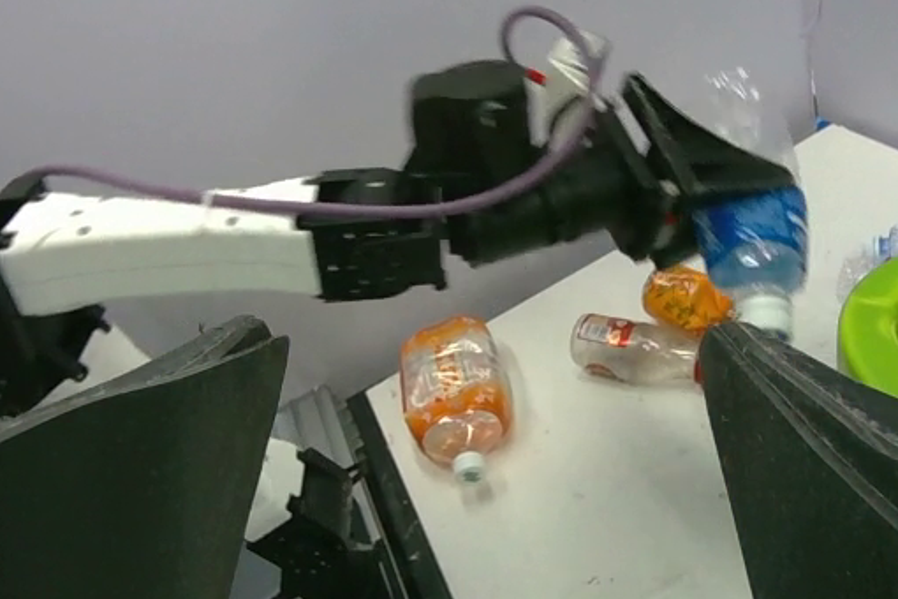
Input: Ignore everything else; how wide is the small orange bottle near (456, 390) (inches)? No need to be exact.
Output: approximately 4 inches
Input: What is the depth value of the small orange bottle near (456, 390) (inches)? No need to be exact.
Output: approximately 30 inches
